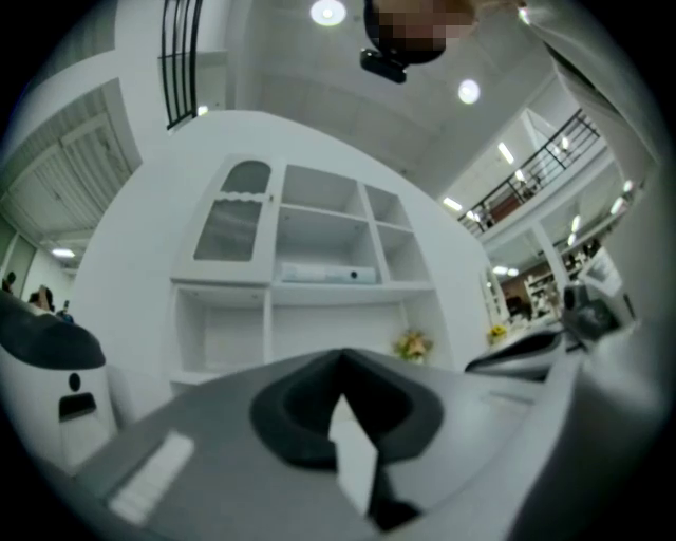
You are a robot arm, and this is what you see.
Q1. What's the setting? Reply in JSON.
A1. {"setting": "large indoor space with a mezzanine"}

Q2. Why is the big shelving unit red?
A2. It's white, not red.

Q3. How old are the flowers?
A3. Can't tell from the photo.

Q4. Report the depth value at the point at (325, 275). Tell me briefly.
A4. The depth of the point at (325, 275) is 0.498 m.

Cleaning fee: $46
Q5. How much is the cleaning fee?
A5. The cleaning fee is $46.

